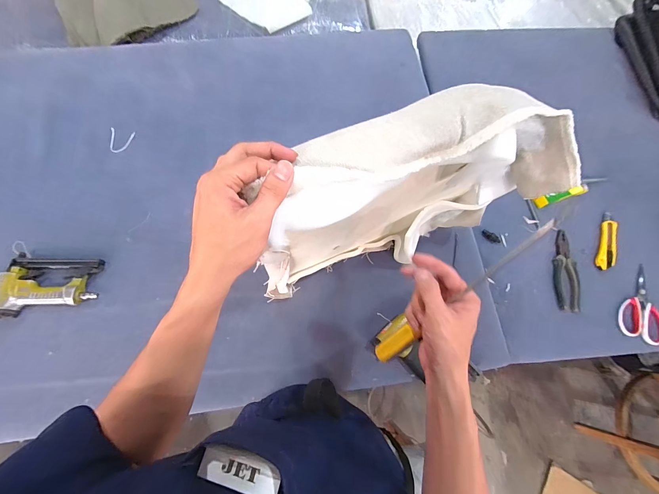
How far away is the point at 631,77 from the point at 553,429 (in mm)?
1402

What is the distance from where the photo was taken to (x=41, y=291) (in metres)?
0.617

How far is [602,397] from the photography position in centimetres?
132.4

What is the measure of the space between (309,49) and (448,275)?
92.5 cm

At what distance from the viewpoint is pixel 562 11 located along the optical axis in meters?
1.413

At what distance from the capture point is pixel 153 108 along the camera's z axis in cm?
80.6

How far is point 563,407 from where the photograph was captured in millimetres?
1326

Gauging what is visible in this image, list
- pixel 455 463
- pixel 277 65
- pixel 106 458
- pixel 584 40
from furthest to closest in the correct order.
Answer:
1. pixel 584 40
2. pixel 277 65
3. pixel 455 463
4. pixel 106 458

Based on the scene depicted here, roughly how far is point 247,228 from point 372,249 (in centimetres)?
46.3

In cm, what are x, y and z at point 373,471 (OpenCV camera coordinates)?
(5.2, 26.1, 34.8)

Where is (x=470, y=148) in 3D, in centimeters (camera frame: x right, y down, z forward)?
(15.3, -10.8, 32.4)

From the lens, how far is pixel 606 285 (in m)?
0.719

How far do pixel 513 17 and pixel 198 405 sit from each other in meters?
1.917

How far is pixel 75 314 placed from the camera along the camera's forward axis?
0.647 meters

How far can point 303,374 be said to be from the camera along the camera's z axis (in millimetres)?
622

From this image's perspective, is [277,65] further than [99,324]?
Yes

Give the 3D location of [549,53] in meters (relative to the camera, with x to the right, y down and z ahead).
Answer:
(0.760, -0.671, 1.032)

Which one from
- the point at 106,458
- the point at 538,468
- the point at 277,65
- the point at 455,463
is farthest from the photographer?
the point at 538,468

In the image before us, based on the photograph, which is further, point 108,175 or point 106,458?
point 108,175

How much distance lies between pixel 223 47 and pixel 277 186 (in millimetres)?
915

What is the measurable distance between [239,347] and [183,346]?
38.7 centimetres

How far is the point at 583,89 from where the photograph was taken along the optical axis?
100.5 cm

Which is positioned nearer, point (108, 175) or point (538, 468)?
point (108, 175)
